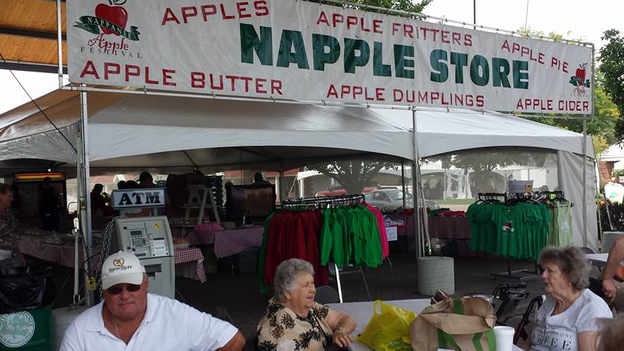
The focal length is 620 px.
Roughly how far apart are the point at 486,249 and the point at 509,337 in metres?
6.19

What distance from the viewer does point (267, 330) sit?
329 cm

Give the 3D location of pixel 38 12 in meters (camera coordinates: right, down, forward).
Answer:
(-4.74, -2.83, 10.71)

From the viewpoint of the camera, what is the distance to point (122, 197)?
5.66 m

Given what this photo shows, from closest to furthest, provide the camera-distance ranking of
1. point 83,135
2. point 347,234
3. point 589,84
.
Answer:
1. point 83,135
2. point 347,234
3. point 589,84

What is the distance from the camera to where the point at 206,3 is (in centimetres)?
623

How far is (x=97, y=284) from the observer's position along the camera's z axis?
551cm

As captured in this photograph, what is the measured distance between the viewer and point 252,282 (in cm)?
935

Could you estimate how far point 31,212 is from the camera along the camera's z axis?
49.7 feet

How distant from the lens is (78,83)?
5405 millimetres

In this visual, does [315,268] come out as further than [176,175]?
No

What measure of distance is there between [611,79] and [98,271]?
1136cm

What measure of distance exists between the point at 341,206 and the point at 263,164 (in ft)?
23.3

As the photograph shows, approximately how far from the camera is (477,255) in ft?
37.6

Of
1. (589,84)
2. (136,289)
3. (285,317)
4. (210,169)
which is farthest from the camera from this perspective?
(210,169)

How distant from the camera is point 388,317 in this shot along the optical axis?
3.04 metres

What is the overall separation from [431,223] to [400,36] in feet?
15.2

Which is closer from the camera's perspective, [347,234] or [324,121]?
[347,234]

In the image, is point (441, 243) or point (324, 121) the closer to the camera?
point (324, 121)

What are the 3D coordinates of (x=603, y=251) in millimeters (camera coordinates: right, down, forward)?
(4997, 1294, 10560)

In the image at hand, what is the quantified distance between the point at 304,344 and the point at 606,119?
3319 centimetres

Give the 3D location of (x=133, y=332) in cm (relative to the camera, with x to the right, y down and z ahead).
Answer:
(-77, 68, 268)

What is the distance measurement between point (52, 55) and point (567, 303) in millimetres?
12467
